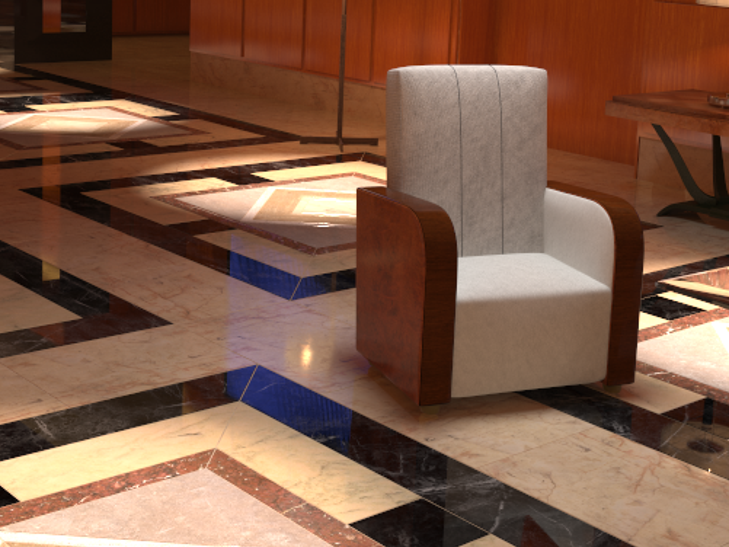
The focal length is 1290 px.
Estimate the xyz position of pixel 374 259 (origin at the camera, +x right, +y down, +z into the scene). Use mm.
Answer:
(32, -45, 4016)

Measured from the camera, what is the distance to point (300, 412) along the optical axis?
12.5ft

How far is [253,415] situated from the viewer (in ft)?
12.4

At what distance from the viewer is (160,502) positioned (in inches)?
127

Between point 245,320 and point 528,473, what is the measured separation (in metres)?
1.49

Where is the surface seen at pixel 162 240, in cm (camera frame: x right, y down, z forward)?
(-88, -15, 567)

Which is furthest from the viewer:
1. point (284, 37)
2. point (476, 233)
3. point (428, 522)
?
point (284, 37)

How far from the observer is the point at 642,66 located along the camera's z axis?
7330 mm

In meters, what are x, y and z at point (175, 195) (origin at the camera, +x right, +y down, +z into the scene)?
(-0.96, -0.40, 6.56)

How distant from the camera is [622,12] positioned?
25.5 feet

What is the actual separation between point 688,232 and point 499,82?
2421mm

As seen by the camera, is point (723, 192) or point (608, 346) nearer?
point (608, 346)

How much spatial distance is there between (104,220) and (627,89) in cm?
349

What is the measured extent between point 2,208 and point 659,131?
126 inches

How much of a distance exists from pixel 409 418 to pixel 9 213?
296cm

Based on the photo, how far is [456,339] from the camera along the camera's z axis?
12.3ft

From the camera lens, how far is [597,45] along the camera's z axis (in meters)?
7.97

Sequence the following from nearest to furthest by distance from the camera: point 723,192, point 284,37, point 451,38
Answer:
point 723,192 → point 451,38 → point 284,37

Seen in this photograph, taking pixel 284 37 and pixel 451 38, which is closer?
pixel 451 38

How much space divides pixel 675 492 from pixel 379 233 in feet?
3.87

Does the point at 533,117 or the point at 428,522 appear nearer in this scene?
the point at 428,522

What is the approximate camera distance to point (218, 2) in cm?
1043

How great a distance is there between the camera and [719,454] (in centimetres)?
362
